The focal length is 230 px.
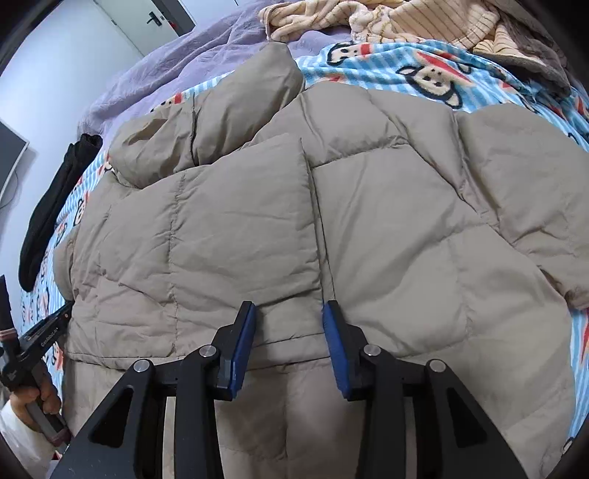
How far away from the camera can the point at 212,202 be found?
0.136 meters

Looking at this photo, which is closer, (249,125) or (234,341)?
(234,341)

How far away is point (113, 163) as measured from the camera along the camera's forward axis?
18.7cm

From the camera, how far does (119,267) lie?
14.3cm

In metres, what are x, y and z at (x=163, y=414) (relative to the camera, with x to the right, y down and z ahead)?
(-0.047, 0.061, 0.059)

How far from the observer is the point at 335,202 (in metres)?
0.126

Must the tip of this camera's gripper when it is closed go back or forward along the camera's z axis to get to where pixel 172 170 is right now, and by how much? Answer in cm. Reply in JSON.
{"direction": "forward", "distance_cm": 4.7}

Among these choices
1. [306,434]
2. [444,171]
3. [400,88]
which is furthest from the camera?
[400,88]

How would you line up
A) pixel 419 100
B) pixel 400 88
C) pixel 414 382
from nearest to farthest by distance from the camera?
pixel 414 382
pixel 419 100
pixel 400 88

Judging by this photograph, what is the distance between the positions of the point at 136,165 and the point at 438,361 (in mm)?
261

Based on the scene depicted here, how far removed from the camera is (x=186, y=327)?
0.393 ft

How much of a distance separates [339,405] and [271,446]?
45 millimetres

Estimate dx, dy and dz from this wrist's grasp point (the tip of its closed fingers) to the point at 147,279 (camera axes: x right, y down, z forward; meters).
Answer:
(-0.098, -0.017, 0.004)

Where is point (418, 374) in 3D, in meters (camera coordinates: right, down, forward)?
(0.048, 0.046, 0.066)

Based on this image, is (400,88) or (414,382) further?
(400,88)

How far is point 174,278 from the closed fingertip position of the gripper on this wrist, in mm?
76

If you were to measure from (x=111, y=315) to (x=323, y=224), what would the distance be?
0.170m

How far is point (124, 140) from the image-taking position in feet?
0.577

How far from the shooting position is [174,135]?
17.1cm

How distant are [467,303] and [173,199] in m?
0.192

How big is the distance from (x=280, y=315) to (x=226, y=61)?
1.533 feet

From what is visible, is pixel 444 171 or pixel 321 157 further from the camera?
pixel 321 157

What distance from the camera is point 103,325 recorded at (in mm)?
132

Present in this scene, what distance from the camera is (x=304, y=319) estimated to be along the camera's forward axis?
110 millimetres

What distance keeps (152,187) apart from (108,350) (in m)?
0.143

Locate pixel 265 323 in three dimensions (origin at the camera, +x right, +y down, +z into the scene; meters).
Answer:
(-0.012, 0.038, 0.116)

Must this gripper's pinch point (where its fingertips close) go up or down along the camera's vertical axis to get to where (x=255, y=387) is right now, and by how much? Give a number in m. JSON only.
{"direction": "down", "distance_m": 0.034}
